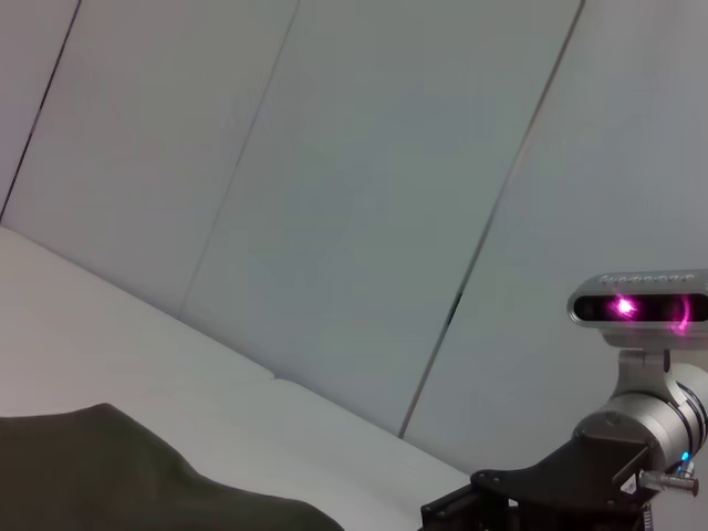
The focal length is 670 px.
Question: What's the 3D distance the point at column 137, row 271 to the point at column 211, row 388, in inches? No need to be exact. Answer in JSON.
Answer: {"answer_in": 15}

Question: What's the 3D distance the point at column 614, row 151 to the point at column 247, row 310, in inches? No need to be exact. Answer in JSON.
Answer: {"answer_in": 21}

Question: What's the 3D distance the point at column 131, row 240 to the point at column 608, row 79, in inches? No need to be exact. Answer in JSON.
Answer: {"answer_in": 29}

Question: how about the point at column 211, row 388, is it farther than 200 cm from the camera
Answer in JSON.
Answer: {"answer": false}

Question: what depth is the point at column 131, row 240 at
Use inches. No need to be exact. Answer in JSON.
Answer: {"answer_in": 42}

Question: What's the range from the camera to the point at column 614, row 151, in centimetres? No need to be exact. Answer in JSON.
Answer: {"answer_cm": 81}

